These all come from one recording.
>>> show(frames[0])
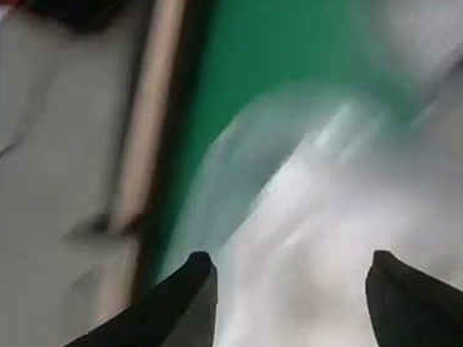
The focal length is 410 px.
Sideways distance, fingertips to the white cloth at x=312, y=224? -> 33 mm to the right
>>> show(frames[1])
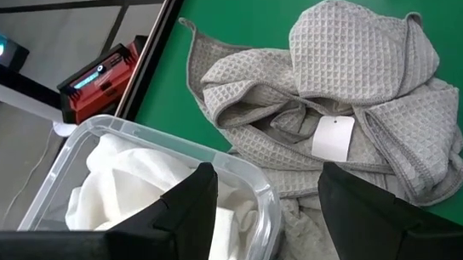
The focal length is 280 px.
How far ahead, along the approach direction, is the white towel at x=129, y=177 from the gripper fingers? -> About 68 mm
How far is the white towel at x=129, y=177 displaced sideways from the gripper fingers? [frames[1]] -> 87 mm to the left
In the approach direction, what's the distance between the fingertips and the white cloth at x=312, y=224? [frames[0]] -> About 180 mm
